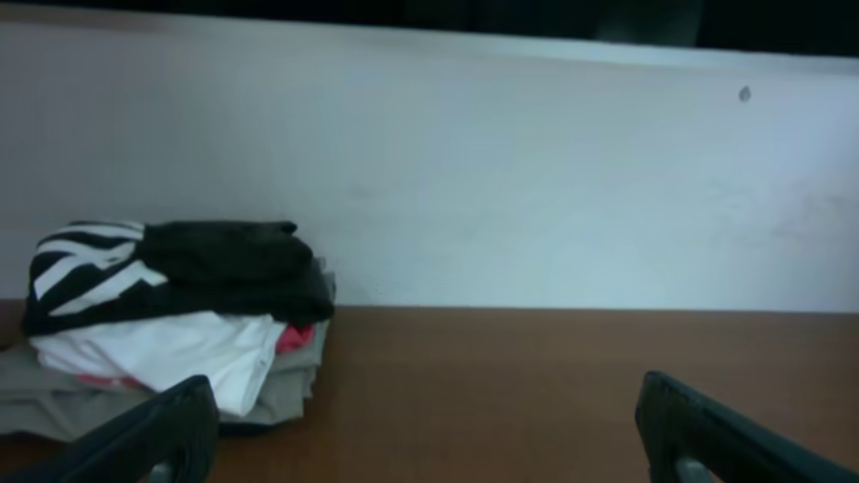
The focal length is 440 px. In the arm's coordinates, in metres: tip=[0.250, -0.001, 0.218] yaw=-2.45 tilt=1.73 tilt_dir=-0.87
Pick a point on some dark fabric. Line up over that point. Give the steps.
Dark fabric: pixel (204, 252)
Where the gripper would land: below the picture
Offset right in the picture ~ -0.221 m
Offset up in the picture ~ 0.330 m
Picture right, in the arm's axes = (cos(yaw), sin(yaw)) = (cos(-2.45), sin(-2.45)) = (-0.770, -0.638)
Picture up, in the arm's axes = (-sin(yaw), cos(yaw)) = (0.638, -0.770)
Move = offset right * picture right + offset up * picture up = -0.221 * (-0.770, -0.638) + 0.330 * (0.638, -0.770) = (0.381, -0.113) m
Goal = tip + move = (0.250, -0.001) + (0.381, -0.113) = (0.631, -0.114) m
Distance to move = sqrt(0.381**2 + (-0.113)**2) = 0.397 m
Lined up already (within 0.02 m)? 0.397 >= 0.02, so no
